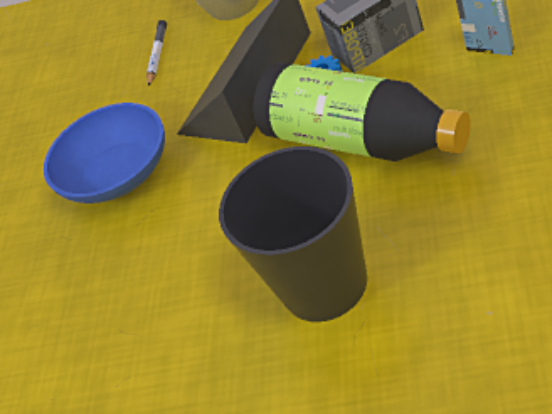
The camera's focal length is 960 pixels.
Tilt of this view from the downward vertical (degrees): 44
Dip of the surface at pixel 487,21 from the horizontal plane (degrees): 90
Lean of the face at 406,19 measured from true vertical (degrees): 0
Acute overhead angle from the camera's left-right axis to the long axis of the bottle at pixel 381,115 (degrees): 30
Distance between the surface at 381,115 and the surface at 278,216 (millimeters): 103
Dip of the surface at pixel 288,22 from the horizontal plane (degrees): 90
